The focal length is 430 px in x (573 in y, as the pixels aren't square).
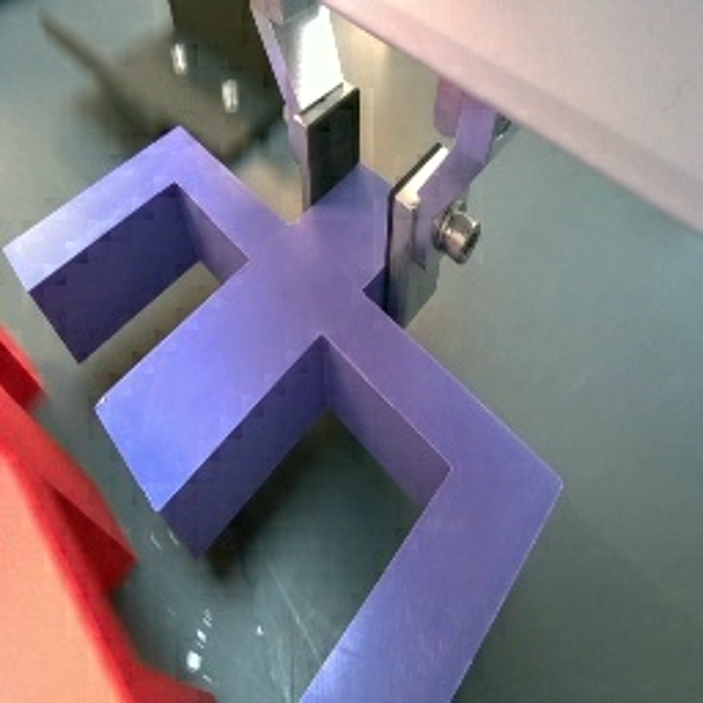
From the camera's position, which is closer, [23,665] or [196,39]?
[23,665]

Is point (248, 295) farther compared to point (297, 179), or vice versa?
point (297, 179)

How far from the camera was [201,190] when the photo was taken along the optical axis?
0.153 m

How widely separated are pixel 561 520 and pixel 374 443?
69mm

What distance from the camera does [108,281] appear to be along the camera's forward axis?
0.156 meters

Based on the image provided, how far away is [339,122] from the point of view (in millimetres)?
141

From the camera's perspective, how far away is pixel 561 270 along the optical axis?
0.193m

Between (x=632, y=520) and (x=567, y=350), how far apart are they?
0.054 metres

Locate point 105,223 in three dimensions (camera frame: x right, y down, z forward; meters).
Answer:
(-0.083, -0.033, 0.148)

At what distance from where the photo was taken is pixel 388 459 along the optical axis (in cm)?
12.9

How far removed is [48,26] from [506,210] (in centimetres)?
26.1

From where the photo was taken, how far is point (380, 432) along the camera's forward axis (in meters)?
0.125

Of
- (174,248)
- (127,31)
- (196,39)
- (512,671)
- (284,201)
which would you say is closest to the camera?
(512,671)

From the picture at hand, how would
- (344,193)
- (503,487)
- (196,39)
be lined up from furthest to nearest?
(196,39), (344,193), (503,487)

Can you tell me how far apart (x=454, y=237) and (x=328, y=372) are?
4.8 cm

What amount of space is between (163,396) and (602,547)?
141 millimetres

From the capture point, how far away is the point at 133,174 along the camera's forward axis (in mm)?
158

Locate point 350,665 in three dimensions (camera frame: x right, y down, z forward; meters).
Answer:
(0.001, 0.047, 0.084)

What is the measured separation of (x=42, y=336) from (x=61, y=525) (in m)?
0.126

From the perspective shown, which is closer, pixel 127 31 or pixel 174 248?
pixel 174 248

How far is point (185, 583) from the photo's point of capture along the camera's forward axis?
139 mm

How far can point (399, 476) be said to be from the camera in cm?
12.9

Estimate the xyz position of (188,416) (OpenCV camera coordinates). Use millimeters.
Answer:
(-41, 13, 111)
